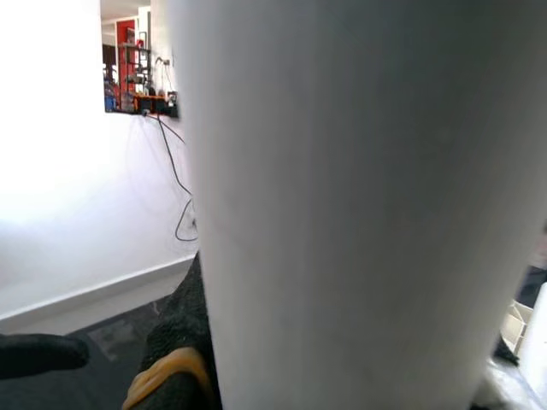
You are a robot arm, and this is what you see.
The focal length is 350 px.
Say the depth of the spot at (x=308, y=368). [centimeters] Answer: 6.1cm.
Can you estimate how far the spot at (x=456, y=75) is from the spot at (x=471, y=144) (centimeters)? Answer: 1.0cm.
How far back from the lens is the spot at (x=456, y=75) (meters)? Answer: 0.046m.
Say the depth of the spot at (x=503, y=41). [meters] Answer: 0.045m.
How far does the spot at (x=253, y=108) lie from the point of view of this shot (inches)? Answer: 2.0in.
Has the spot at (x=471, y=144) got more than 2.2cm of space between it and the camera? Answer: Yes.
